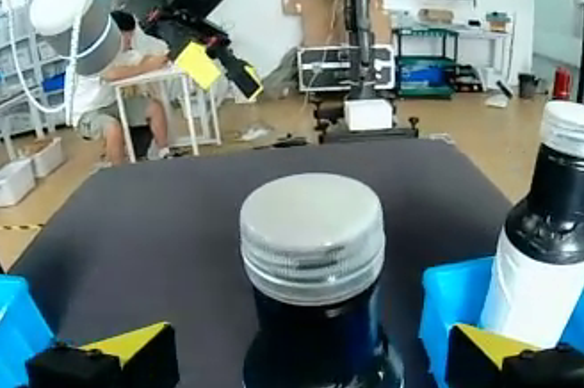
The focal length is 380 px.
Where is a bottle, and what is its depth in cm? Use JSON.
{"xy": [549, 237], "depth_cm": 18.0}
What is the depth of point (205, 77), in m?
0.312
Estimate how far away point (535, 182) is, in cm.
18.8
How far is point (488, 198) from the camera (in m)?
0.487
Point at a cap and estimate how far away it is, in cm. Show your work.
Location: (310, 228)
Edges: (241, 239), (383, 239)
Span in the image = 383 − 241 = 142 px
Actual span ≈ 3.7 cm
Depth = focal length × actual span ÷ span in the image = 380 × 3.7 ÷ 142 = 9.9 cm
